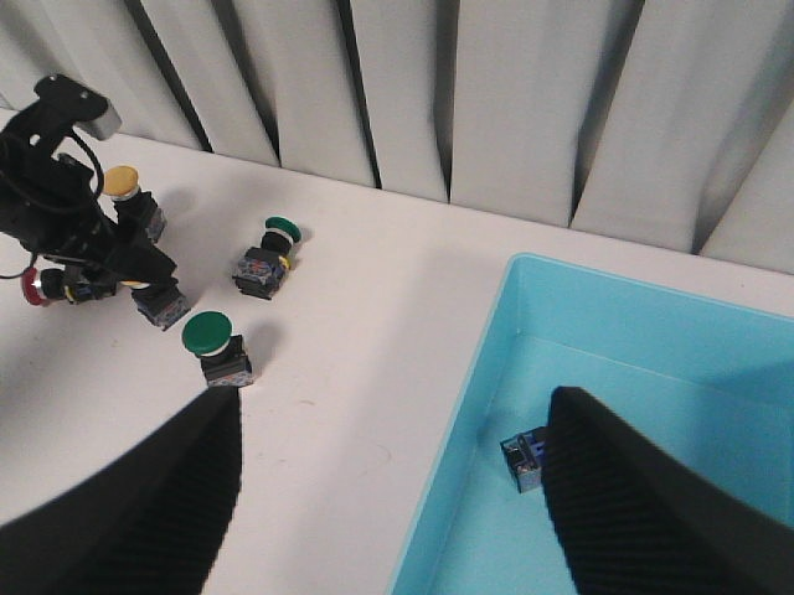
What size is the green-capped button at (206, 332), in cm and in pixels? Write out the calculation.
Real span ≈ 3.8 cm
Opposite edges: (189, 350), (224, 315)
Span in pixels = √((224 - 189)² + (350 - 315)²) = 49 px
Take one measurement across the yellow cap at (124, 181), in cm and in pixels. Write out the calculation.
Real span ≈ 3.1 cm
Opposite edges: (104, 181), (137, 181)
Span in pixels = 137 - 104 = 33 px
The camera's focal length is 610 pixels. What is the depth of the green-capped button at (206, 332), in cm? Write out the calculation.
Distance from the camera = focal length × real span / span in pixels = 610 × 3.8 / 49 = 47.3 cm
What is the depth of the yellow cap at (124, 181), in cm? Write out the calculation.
Distance from the camera = focal length × real span / span in pixels = 610 × 3.1 / 33 = 57.3 cm
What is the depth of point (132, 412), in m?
0.53
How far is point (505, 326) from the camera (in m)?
0.49
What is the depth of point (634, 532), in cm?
8.0
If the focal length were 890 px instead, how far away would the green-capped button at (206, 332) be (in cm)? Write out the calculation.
Distance from the camera = focal length × real span / span in pixels = 890 × 3.8 / 49 = 69.0 cm
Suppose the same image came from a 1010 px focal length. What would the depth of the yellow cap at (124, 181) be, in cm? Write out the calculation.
Distance from the camera = focal length × real span / span in pixels = 1010 × 3.1 / 33 = 94.9 cm
